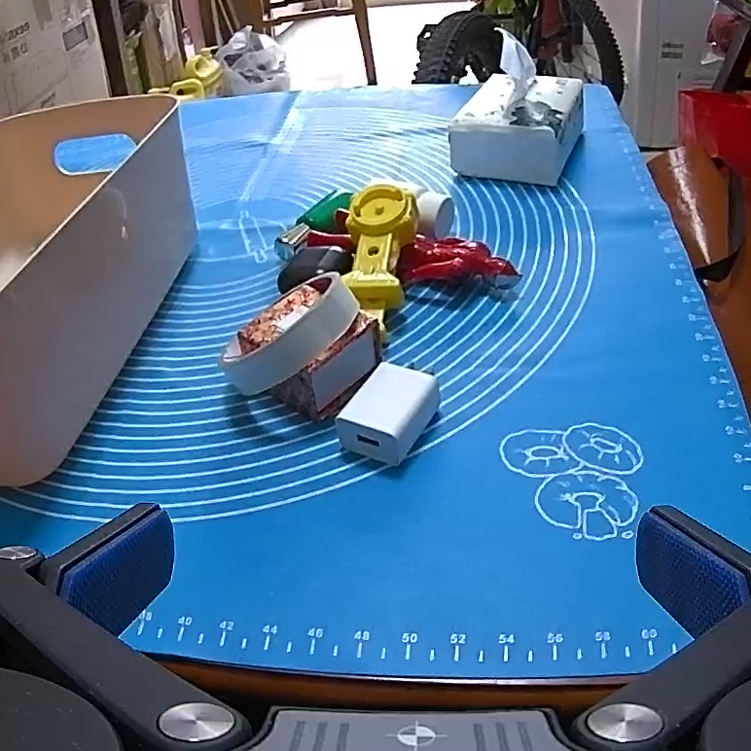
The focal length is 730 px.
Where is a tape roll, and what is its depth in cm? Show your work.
Position in the image: (298, 326)
Opposite edges: (228, 381), (349, 289)
Span in pixels = sqrt((349 - 228)^2 + (381 - 289)^2) = 152 px
True span: about 8.0 cm
Depth = focal length * true span / span in pixels = 730 * 8.0 / 152 = 38.4 cm
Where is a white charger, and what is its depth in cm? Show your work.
Position in the image: (395, 406)
Opposite edges: (359, 454), (416, 371)
Span in pixels = sqrt((416 - 359)^2 + (454 - 371)^2) = 101 px
True span: about 5.2 cm
Depth = focal length * true span / span in pixels = 730 * 5.2 / 101 = 37.6 cm
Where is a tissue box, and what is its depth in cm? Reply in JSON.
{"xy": [524, 142], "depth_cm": 56.3}
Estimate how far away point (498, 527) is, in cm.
32.3
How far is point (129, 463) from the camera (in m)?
0.368
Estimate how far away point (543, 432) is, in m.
0.369
